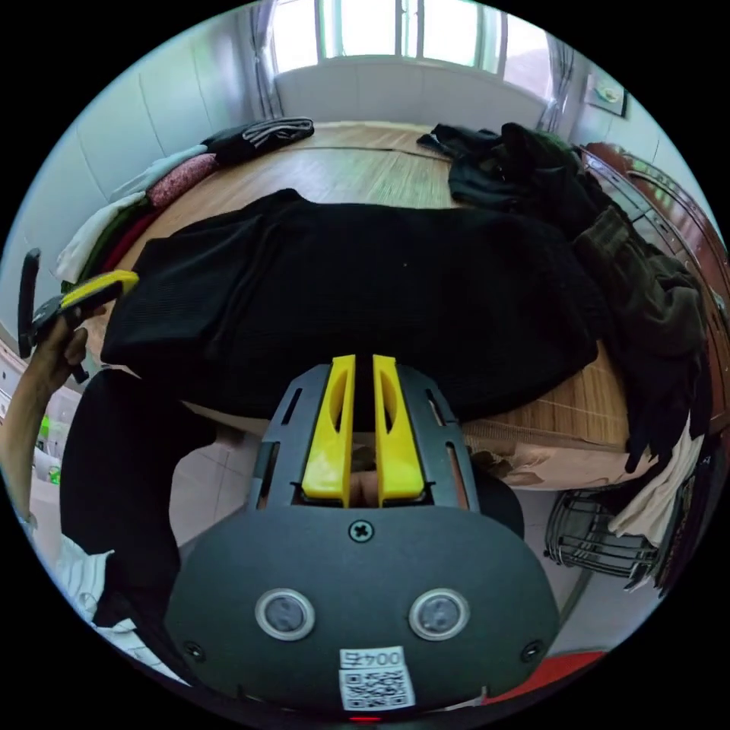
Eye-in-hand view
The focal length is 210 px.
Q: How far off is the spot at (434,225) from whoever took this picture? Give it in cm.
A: 37.7 centimeters.
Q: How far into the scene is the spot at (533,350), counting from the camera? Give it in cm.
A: 28.3 centimeters.
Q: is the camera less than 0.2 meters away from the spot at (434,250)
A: No.
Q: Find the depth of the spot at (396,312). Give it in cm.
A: 29.9 centimeters.
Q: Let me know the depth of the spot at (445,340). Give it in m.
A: 0.284 meters.
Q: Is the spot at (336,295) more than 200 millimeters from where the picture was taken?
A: Yes.
